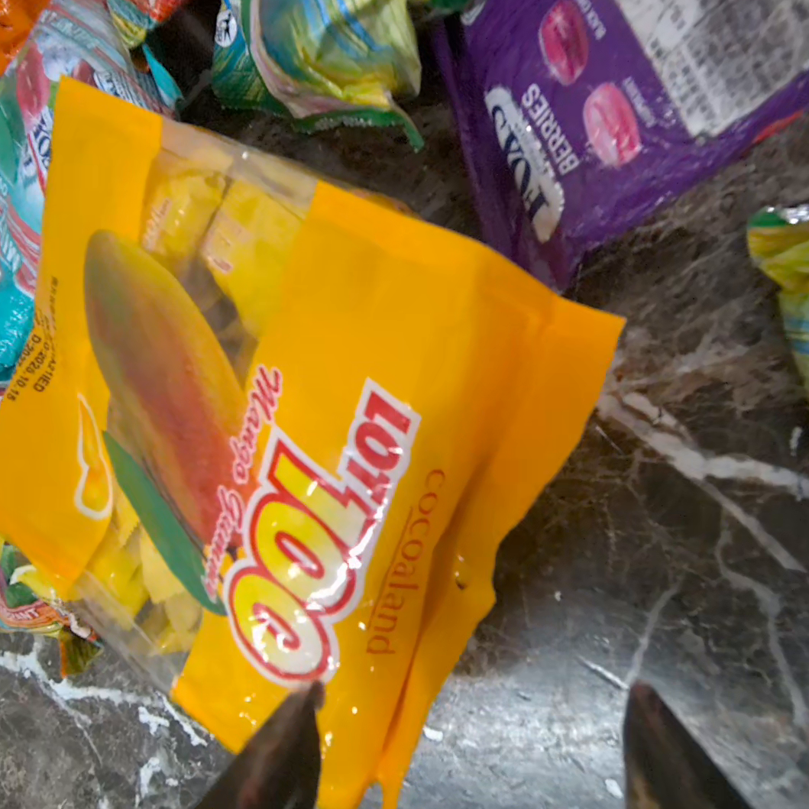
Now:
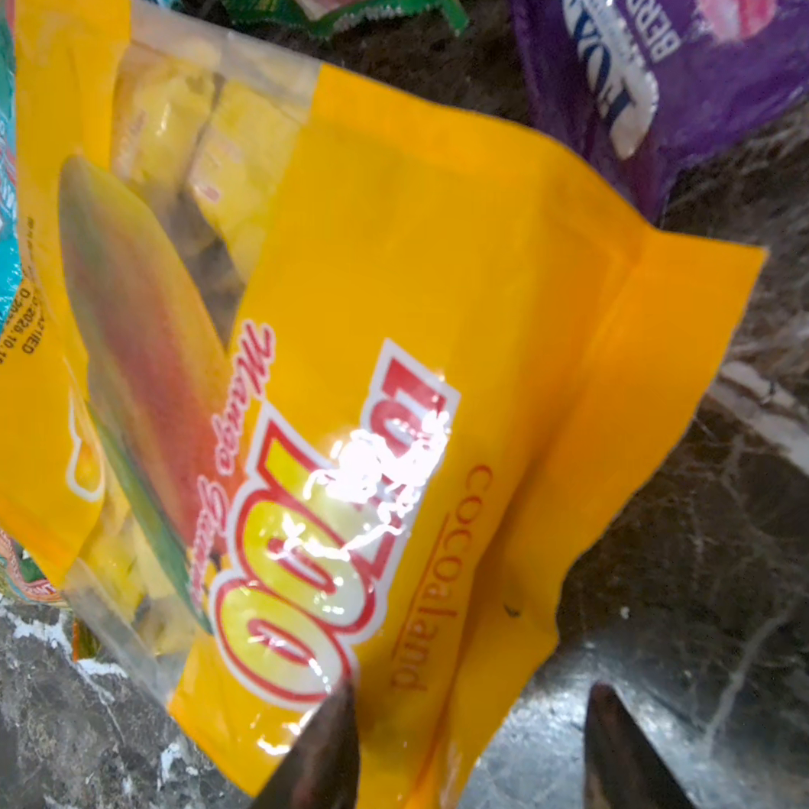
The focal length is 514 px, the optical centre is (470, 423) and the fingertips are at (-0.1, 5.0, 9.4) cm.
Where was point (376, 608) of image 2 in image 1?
[356, 586]
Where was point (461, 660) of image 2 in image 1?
[422, 627]
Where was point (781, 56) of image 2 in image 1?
[645, 178]
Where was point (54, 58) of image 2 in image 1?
[88, 155]
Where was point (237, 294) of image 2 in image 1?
[243, 342]
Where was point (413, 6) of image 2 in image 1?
[381, 121]
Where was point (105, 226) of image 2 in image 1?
[131, 288]
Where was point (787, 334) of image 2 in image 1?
[669, 372]
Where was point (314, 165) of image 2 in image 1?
[311, 250]
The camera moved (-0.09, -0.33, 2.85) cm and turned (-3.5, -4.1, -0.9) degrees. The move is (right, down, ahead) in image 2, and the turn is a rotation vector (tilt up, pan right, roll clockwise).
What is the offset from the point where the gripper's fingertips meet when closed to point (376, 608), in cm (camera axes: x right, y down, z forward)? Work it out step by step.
Same point in image 1: (356, 586)
Lens distortion: small
Without the rotation = (356, 586) rotated by (3.5, 4.1, 0.9) degrees = (393, 549)
Disparity in y = 549 − 608 = -59 px
Pixels from centre = 549 − 423 = 126 px
Depth = (focal length × move down − pixels from centre × move ahead) / disparity = (514 × (-0.33) − 126 × 2.85) / (-59) = (-169.62 − 359.1) / (-59) = -528.72 / (-59) = 9.0 cm
Right of the camera ≈ -1.6 cm
Down from the camera ≈ 3.0 cm
Offset = (right, down, depth) − fingertips = (-1.6, 3.0, 9.0) − (-0.1, 5.0, 9.4) = (-1.5, -2.0, -0.4) cm
Between the fingers? no
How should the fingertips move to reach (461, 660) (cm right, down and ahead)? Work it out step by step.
Same point in image 1: (422, 627)
Lens distortion: small
Without the rotation = (422, 627) rotated by (3.5, 4.1, 0.9) degrees = (457, 590)
Disparity in y = 590 − 660 = -70 px
Pixels from centre = 590 − 423 = 167 px
Depth = (focal length × move down − pixels from centre × move ahead) / disparity = (514 × (-0.33) − 167 × 2.85) / (-70) = (-169.62 − 475.95) / (-70) = -645.57 / (-70) = 9.2 cm
Right of the camera ≈ -0.2 cm
Down from the camera ≈ 4.0 cm
Offset = (right, down, depth) − fingertips = (-0.2, 4.0, 9.2) − (-0.1, 5.0, 9.4) = (-0.1, -1.0, -0.2) cm
Between the fingers? maybe
